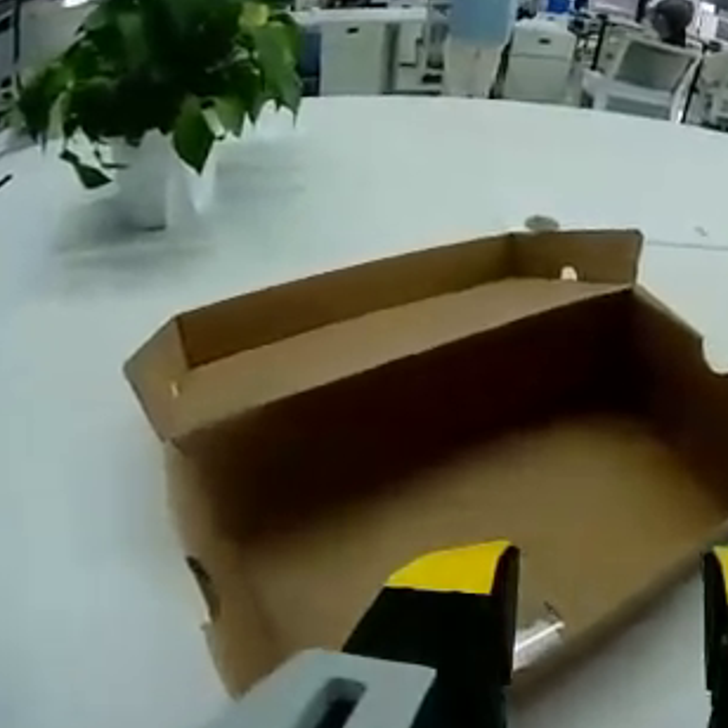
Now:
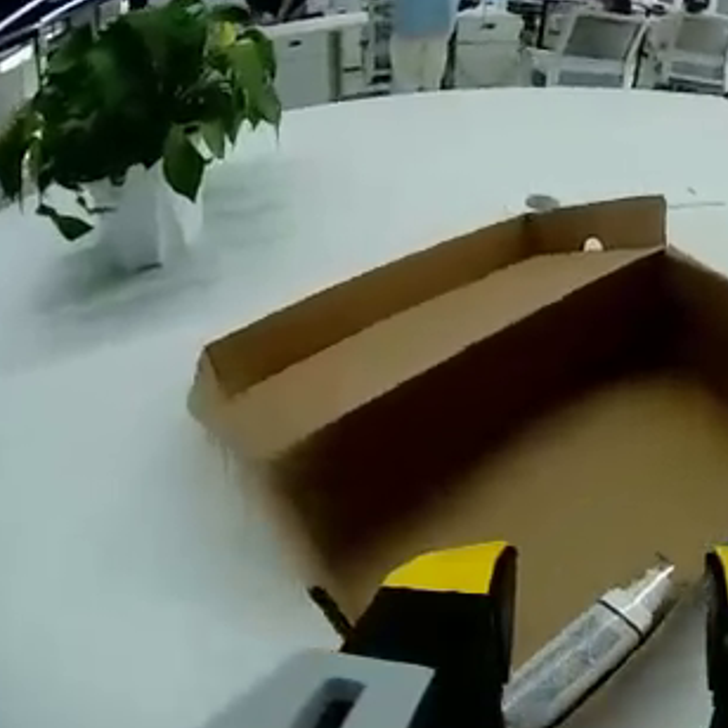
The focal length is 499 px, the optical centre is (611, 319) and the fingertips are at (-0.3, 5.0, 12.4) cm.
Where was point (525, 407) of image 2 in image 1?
[467, 431]
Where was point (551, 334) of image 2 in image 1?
[503, 359]
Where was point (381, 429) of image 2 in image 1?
[304, 427]
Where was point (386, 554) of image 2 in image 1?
[298, 551]
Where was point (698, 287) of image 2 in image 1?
[662, 333]
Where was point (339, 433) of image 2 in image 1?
[260, 425]
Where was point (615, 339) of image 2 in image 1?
[571, 375]
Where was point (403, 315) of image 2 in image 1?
[374, 315]
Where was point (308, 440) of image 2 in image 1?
[222, 427]
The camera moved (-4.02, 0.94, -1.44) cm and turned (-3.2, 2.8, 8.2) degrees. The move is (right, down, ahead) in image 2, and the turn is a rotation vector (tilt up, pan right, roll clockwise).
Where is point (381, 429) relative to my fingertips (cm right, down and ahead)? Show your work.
Match in image 1: (304, 427)
Lens distortion: too large to triangulate
Depth by eye ≈ 21.6 cm
Right of the camera ≈ -11.0 cm
Down from the camera ≈ 5.2 cm
From the fingertips = (right, down, depth) − fingertips = (-11.0, 5.2, 21.6) − (-0.3, 5.0, 12.4) = (-10.7, 0.2, 9.2) cm
Would closing now pinch that exact spot? no
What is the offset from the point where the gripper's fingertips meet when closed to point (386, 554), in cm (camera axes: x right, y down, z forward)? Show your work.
Match in image 1: (298, 551)
Lens distortion: too large to triangulate
Depth by eye ≈ 22.8 cm
Right of the camera ≈ -12.2 cm
Down from the camera ≈ 12.7 cm
From the fingertips = (right, down, depth) − fingertips = (-12.2, 12.7, 22.8) − (-0.3, 5.0, 12.4) = (-11.9, 7.7, 10.4) cm
Would closing now pinch that exact spot? no
